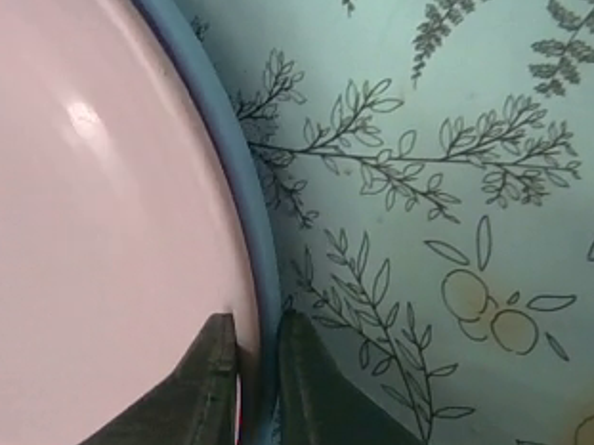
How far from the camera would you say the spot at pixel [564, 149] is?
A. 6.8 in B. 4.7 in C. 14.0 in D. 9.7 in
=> B.
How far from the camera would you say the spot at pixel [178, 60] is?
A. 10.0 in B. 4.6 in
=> B.
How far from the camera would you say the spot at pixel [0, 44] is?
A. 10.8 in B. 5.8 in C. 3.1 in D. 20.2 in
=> B.
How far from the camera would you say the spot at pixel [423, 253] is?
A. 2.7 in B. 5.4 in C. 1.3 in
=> B.
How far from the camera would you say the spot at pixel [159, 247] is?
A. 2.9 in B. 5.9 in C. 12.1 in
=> B.
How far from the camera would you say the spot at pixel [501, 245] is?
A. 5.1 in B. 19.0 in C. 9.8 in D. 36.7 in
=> A.
